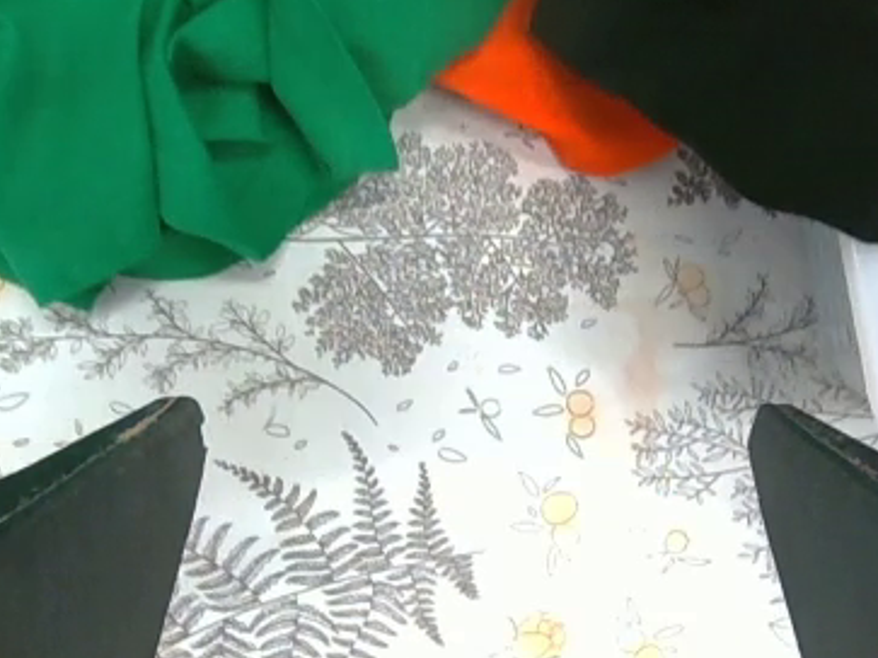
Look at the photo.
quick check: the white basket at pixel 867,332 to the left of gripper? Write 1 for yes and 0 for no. 0
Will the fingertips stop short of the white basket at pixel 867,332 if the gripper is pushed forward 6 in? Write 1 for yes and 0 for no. 0
